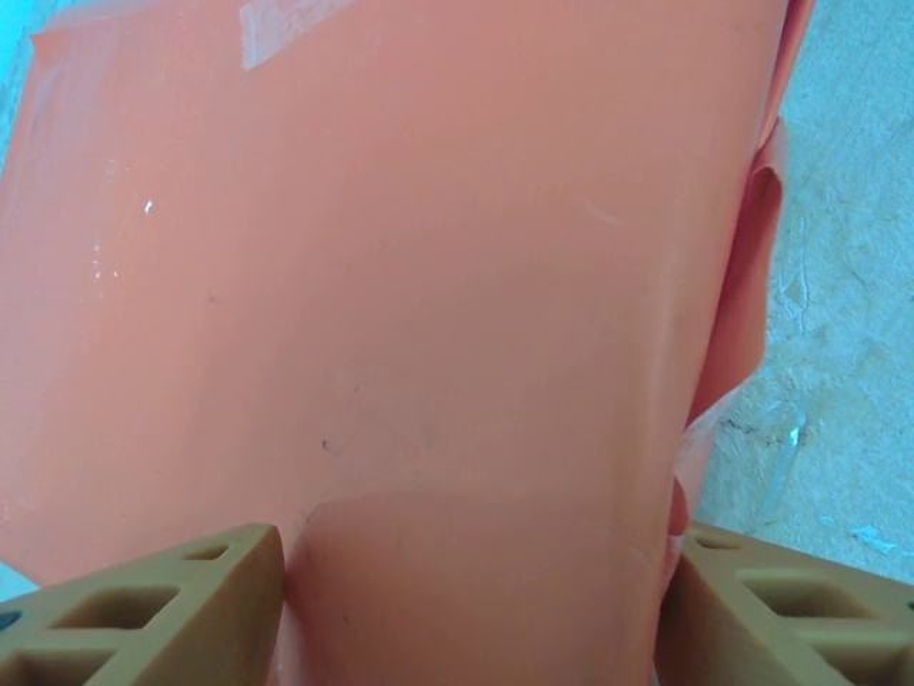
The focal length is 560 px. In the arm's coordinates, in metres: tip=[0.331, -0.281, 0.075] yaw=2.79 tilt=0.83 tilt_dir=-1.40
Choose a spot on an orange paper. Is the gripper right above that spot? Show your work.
Orange paper: at (429, 259)
Spot straight below the gripper: (456, 542)
Gap right in the image: about 0.004 m
Gap up in the image: about 0.044 m
Image right, in the arm's axes = (cos(yaw), sin(yaw)) = (cos(2.79), sin(2.79)) = (-0.939, 0.344)
Image up, in the arm's axes = (-sin(yaw), cos(yaw)) = (-0.344, -0.939)
Move = gap right * image right + gap up * image up = 0.004 * (-0.939, 0.344) + 0.044 * (-0.344, -0.939) = (-0.019, -0.040) m
Target = tip + move = (0.331, -0.281) + (-0.019, -0.040) = (0.312, -0.321) m
Length of the move = sqrt((-0.019)^2 + (-0.040)^2) = 0.044 m
Lined up (within 0.02 m)? 0.044 >= 0.02, so no
